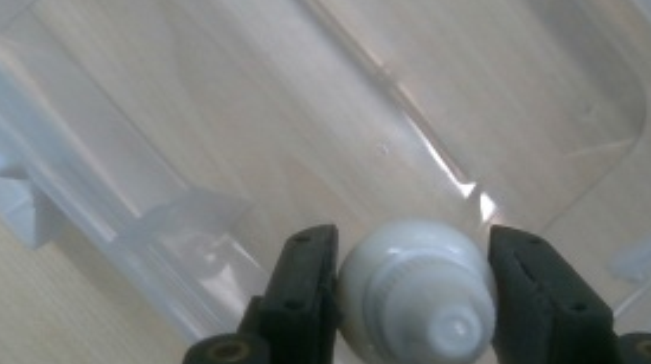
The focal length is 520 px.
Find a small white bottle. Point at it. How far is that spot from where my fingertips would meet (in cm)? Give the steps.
Where the fingertips would meet: at (404, 271), depth ~ 11.2 cm
Small white bottle: at (415, 284), depth ~ 8.3 cm
Ahead = object depth - fingertip depth = 8.3 - 11.2 = -2.9 cm
Right of the fingertips ~ -0.1 cm
Down from the fingertips ~ 0.0 cm
Distance = sqrt(ahead**2 + right**2 + down**2) = sqrt((-2.9)**2 + (-0.1)**2 + 0.0**2) = 2.9 cm
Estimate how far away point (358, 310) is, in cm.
9.0
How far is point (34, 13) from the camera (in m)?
0.209
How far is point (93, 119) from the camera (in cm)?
21.2
